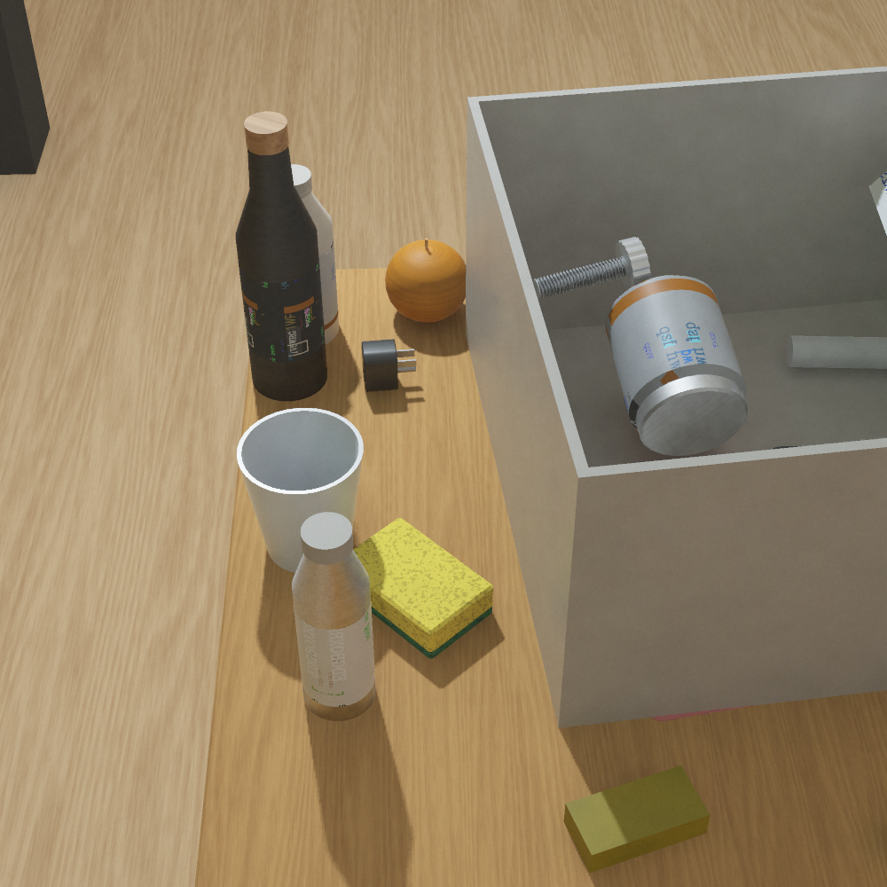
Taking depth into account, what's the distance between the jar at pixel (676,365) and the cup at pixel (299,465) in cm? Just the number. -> 27.2
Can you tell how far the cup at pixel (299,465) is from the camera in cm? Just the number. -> 106.1
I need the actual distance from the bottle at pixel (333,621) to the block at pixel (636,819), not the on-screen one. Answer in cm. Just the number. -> 21.1
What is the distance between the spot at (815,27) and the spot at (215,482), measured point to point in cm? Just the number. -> 199.1
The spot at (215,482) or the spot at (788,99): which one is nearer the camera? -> spot at (788,99)
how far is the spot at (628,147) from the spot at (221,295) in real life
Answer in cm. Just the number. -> 177.5
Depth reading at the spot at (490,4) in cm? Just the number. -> 366.9
